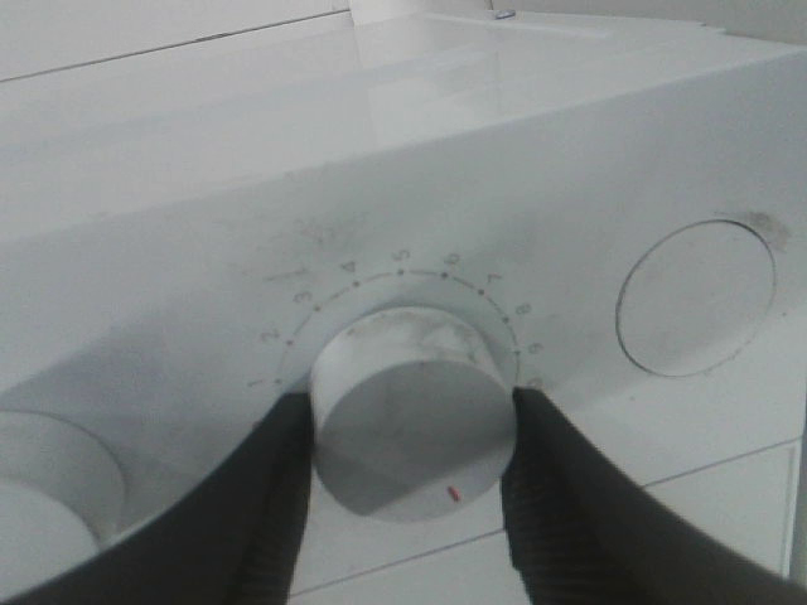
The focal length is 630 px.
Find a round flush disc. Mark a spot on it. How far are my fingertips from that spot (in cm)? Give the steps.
Where the fingertips would meet: pixel (405, 442), depth ≈ 12.0 cm
Round flush disc: pixel (696, 296), depth ≈ 13.0 cm
Forward = object depth − fingertip depth = 13.0 − 12.0 = 1.0 cm
Right of the fingertips ≈ 6.0 cm
Down from the fingertips ≈ -2.8 cm
Total distance = √(forward² + right² + down²) = √(1.0² + 6.0² + (-2.8)²) = 6.7 cm
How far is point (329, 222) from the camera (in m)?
0.109
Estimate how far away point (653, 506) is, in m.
0.082
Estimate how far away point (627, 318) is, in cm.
12.9
